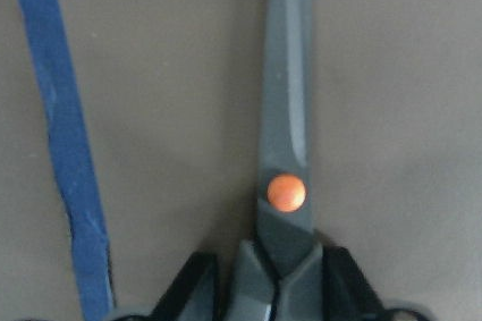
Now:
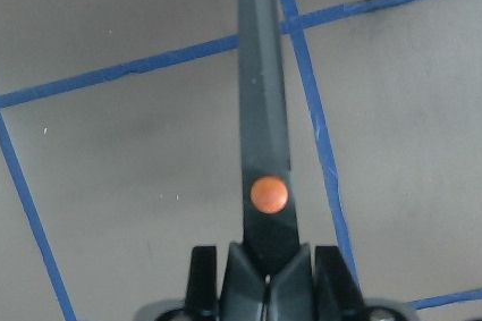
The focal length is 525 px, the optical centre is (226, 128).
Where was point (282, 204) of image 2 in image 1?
moved
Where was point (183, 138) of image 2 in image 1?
out of view
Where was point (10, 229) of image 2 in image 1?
out of view
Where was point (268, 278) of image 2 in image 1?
moved
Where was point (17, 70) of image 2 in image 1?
out of view
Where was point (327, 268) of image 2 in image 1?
on the gripper
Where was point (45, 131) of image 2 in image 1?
out of view
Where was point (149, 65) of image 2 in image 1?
out of view
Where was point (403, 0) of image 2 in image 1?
out of view
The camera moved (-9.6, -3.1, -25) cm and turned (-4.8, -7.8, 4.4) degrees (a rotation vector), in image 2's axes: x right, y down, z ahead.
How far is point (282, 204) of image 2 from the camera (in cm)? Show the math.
Match in image 1: it moved, so can't triangulate
Estimated depth: about 14.8 cm
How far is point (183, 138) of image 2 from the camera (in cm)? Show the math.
Match in image 1: out of view, so can't triangulate
Estimated depth: about 39.5 cm
